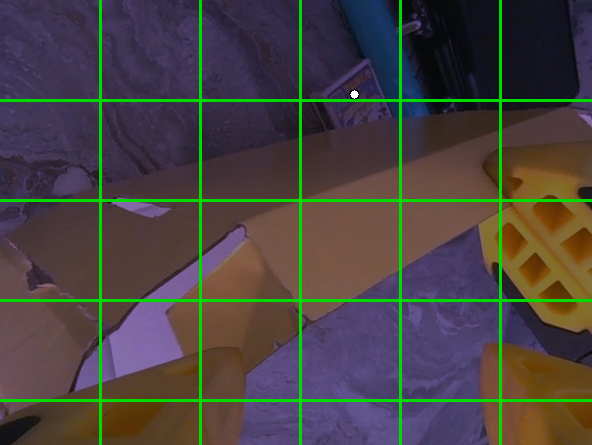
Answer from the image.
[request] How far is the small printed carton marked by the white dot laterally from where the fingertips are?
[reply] 0.004 m to the left
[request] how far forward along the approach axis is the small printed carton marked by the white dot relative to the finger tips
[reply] Approx. 0.300 m
